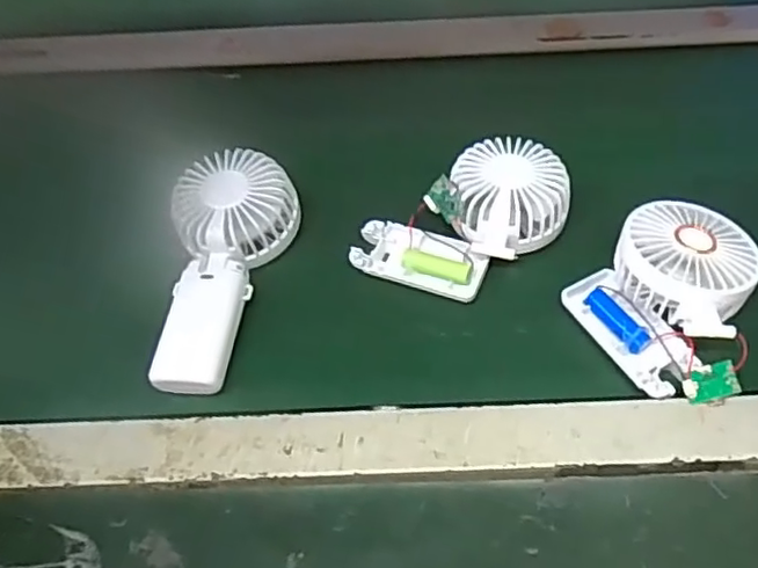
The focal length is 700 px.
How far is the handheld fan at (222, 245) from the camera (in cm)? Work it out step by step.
Endpoints: (240, 147), (207, 395)
Physical size ≈ 17.4 cm
Apparent size = √((240 - 207)² + (395 - 147)²) = 250 px
Distance = focal length · physical size / apparent size = 700 · 17.4 / 250 = 48.7 cm
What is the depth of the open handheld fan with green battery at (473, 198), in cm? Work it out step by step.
Endpoints: (379, 279), (552, 151)
Physical size ≈ 15.5 cm
Apparent size = √((552 - 379)² + (279 - 151)²) = 215 px
Distance = focal length · physical size / apparent size = 700 · 15.5 / 215 = 50.5 cm
